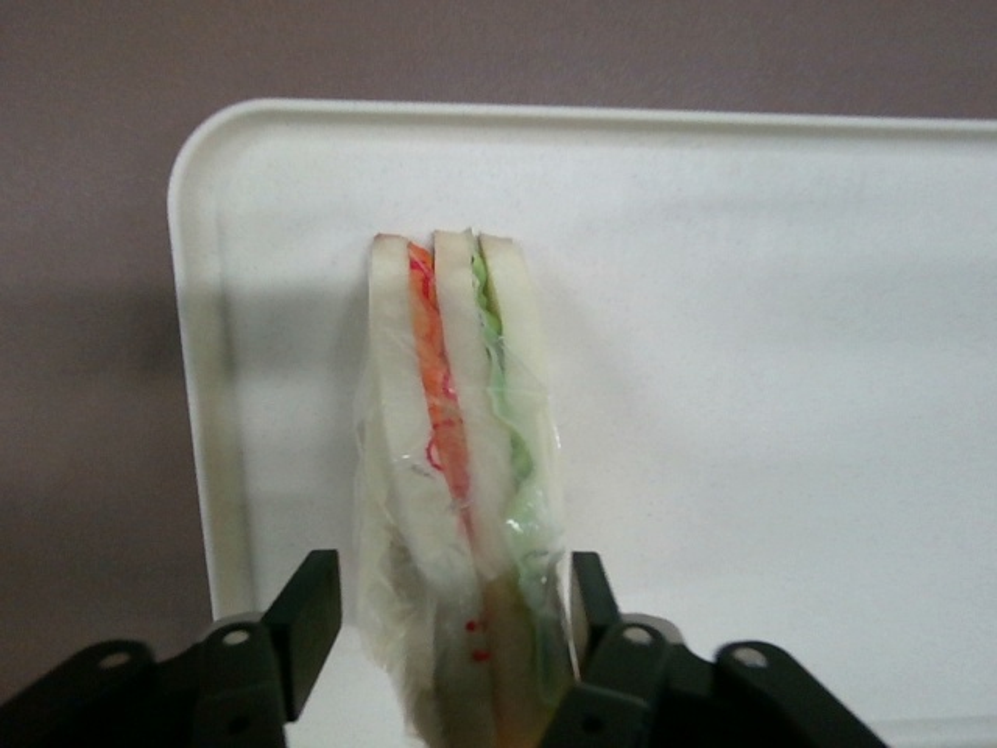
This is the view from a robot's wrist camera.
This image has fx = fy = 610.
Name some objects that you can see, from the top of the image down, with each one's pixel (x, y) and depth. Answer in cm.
white plastic tray: [773, 340], 22.2 cm
wrapped sandwich: [461, 527], 14.0 cm

